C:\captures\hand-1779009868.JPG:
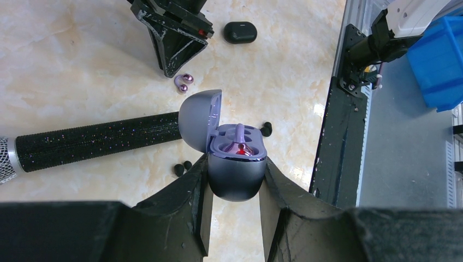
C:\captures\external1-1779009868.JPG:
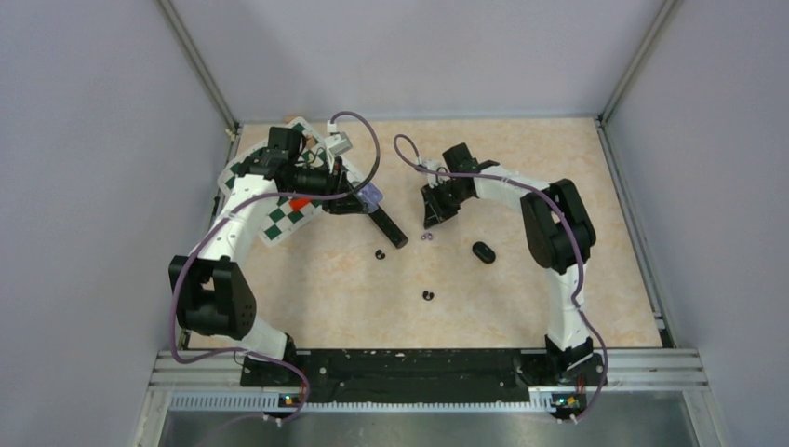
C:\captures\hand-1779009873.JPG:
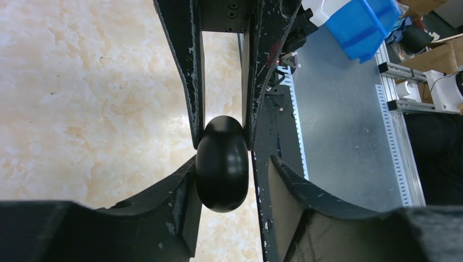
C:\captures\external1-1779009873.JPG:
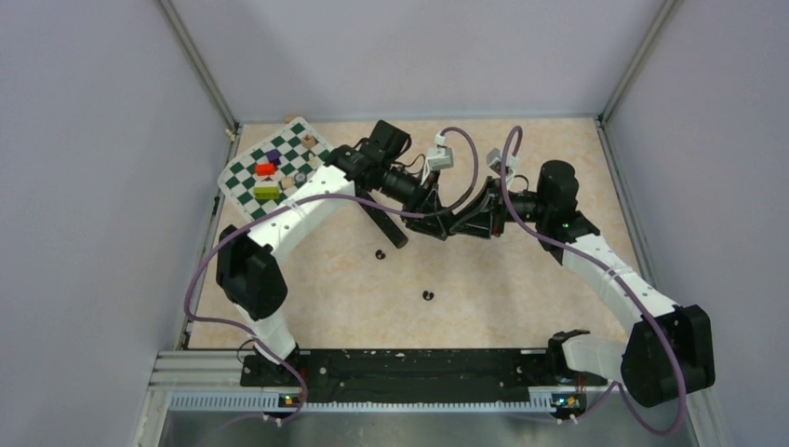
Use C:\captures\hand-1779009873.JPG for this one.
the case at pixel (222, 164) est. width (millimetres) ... 24
